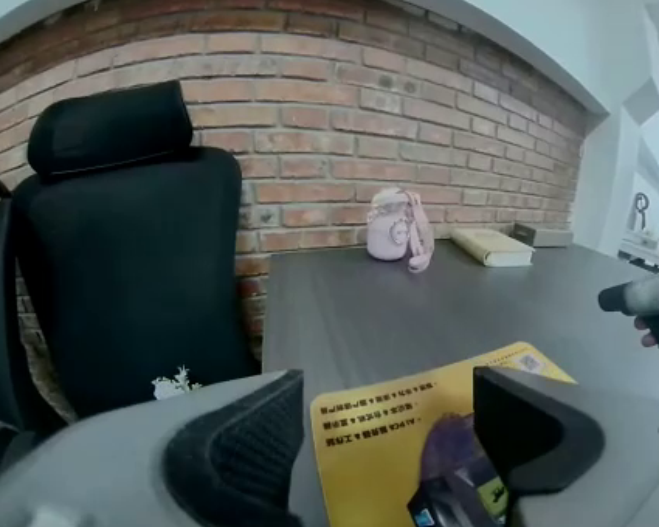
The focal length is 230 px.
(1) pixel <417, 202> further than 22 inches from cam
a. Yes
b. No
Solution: b
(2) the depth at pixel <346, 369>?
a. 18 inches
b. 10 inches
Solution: b
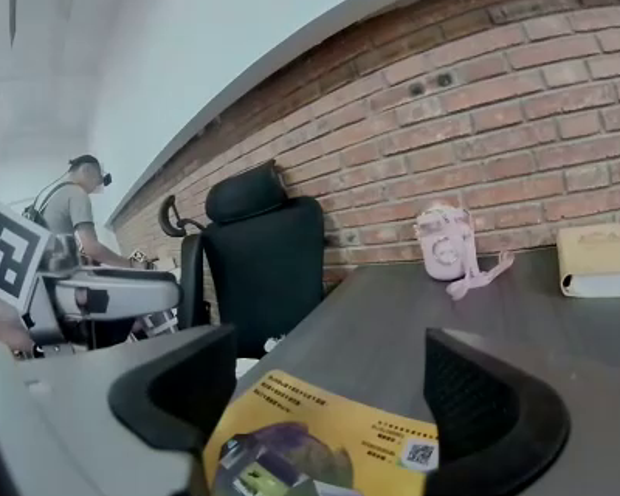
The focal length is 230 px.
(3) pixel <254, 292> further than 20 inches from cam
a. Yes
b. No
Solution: a
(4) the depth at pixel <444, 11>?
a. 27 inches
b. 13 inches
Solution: b
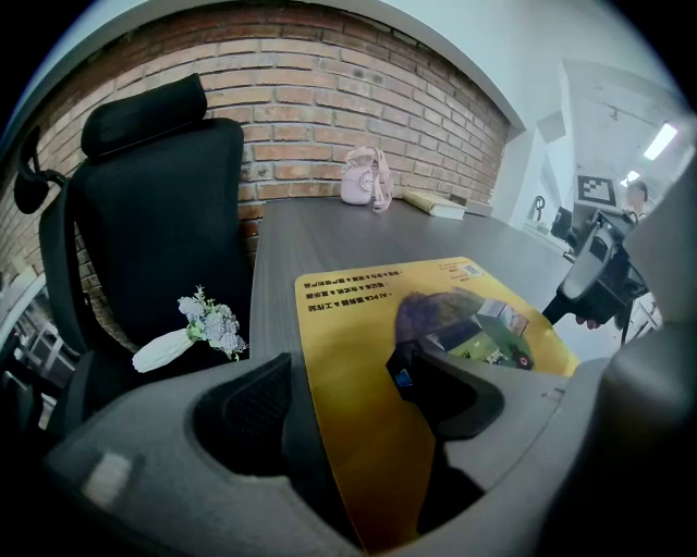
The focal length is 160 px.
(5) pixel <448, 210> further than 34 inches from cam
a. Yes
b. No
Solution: b
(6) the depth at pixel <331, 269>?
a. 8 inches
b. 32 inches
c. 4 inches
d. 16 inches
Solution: a
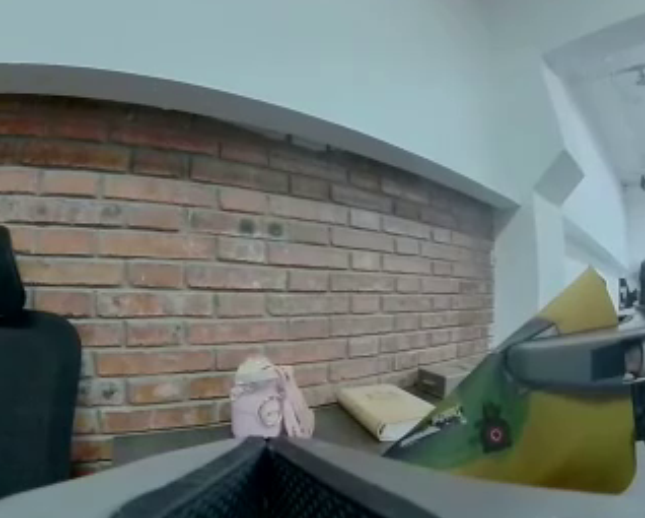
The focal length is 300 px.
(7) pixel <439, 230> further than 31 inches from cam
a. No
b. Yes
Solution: b
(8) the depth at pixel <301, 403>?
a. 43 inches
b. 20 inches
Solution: b
